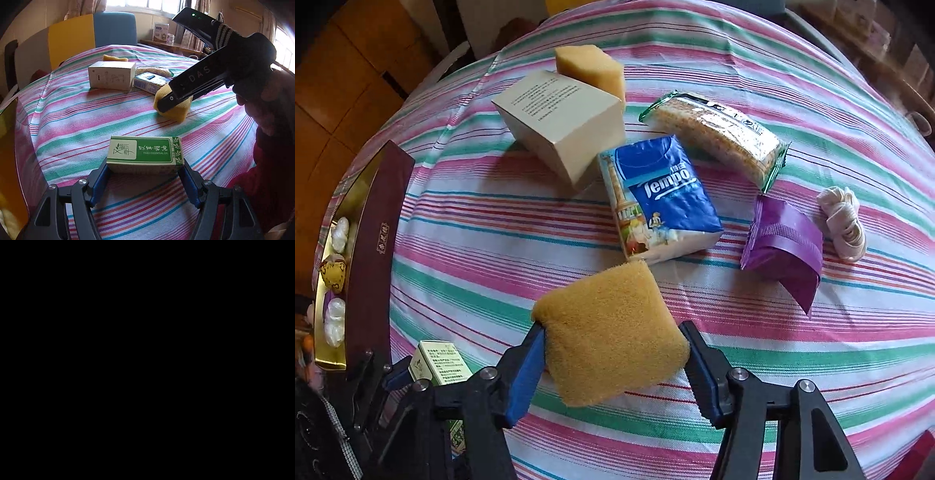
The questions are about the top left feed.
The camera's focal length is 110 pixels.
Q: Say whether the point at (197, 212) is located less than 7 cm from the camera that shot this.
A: no
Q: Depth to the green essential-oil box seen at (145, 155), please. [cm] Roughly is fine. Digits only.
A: 10
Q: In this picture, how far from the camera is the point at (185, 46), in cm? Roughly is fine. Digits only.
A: 103
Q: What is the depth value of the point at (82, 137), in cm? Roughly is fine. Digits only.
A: 14
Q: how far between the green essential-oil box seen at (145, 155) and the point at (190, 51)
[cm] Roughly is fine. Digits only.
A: 117
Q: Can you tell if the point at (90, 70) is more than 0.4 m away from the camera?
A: no
